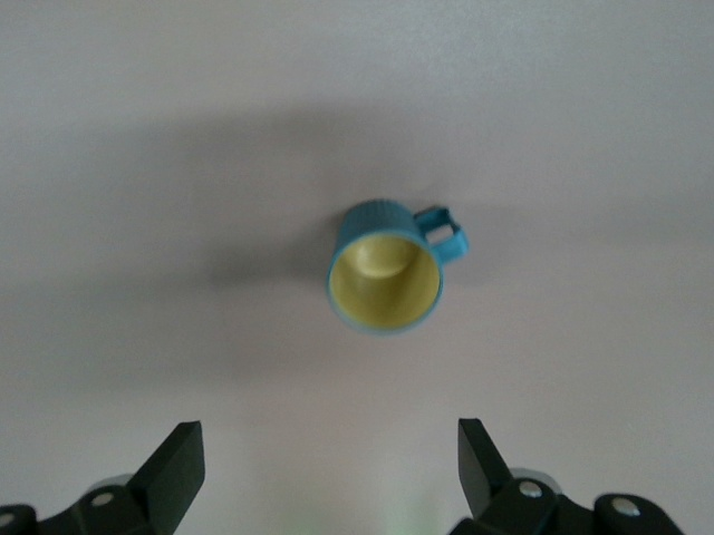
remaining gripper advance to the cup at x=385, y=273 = 24.3 cm.
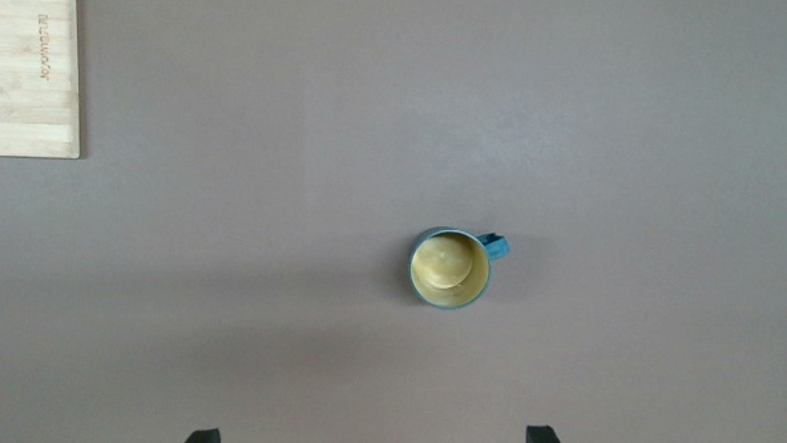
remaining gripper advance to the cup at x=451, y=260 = 43.5 cm.
